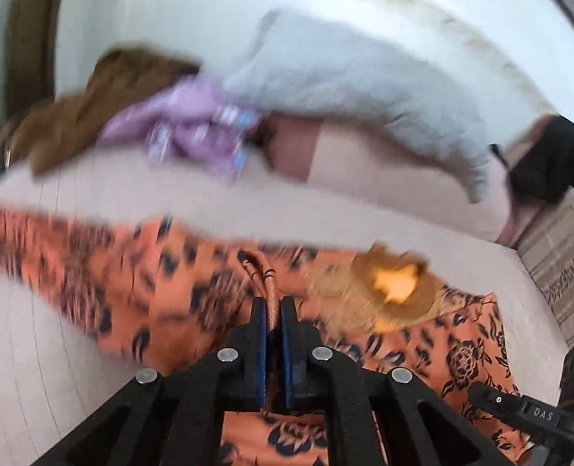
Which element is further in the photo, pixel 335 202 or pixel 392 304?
pixel 335 202

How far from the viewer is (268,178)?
0.488 meters

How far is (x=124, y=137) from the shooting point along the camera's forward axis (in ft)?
1.284

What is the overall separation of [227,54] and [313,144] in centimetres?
44.3

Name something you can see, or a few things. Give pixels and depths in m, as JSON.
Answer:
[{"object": "grey pillow", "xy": [359, 87], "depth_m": 0.393}, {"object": "orange floral garment", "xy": [152, 280], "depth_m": 0.225}]

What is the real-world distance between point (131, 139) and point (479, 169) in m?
0.745

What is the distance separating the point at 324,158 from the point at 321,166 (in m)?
0.018

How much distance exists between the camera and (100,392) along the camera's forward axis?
0.458 ft

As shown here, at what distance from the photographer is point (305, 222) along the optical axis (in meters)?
0.405

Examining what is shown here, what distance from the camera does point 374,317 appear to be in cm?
28.0

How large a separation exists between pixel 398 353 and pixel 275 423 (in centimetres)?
15.3

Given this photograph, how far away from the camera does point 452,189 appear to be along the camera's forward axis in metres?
0.524

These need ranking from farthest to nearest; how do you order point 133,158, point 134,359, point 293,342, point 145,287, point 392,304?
point 133,158
point 392,304
point 145,287
point 134,359
point 293,342

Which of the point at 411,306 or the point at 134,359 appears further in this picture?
the point at 411,306

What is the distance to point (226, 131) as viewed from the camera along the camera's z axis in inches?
16.07

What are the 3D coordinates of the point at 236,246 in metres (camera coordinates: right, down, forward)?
(-0.061, 0.016, 0.304)

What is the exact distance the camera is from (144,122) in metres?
0.370

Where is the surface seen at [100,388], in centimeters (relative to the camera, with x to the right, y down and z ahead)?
(-15.2, 13.0, 14.2)
